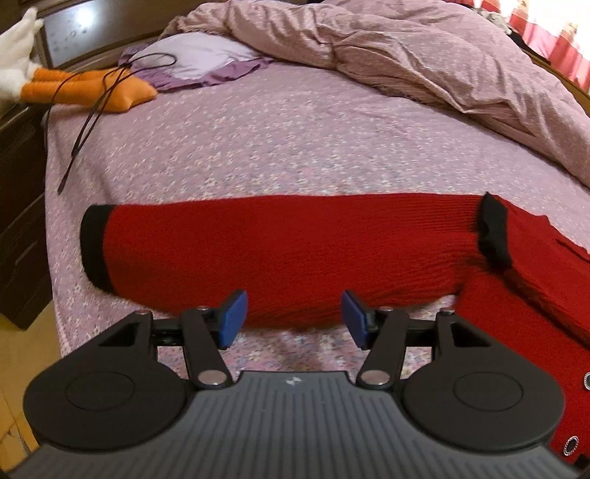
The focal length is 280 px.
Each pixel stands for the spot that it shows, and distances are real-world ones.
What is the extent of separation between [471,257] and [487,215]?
0.246 ft

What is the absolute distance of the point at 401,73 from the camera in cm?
50.1

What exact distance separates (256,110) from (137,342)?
410mm

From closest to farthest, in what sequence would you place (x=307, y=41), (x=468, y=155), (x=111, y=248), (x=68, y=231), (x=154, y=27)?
(x=111, y=248)
(x=68, y=231)
(x=468, y=155)
(x=307, y=41)
(x=154, y=27)

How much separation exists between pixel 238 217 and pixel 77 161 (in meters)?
0.32

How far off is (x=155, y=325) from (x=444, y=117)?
0.61 m

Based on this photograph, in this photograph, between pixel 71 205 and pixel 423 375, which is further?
pixel 71 205

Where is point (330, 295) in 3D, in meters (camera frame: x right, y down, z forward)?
(0.025, 0.043, 0.183)

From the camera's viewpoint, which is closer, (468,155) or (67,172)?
(67,172)

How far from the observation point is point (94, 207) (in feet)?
0.78

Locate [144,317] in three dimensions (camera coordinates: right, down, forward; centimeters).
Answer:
(-5.4, 3.1, 8.6)

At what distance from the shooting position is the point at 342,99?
0.48m

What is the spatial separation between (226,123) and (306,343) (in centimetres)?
32.1

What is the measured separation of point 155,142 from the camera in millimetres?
330

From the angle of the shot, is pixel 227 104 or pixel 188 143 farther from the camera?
pixel 227 104

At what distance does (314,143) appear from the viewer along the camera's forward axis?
0.35 metres

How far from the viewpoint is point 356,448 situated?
39mm

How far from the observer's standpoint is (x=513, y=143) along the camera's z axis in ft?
1.53

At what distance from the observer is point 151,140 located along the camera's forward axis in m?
0.33

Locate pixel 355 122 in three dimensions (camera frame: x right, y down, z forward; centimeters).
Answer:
(9.8, -17.6, 41.4)

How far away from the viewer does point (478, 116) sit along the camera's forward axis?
19.27 inches

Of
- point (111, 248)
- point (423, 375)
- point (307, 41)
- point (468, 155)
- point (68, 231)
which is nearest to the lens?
point (423, 375)

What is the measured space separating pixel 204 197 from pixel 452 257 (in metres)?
0.23
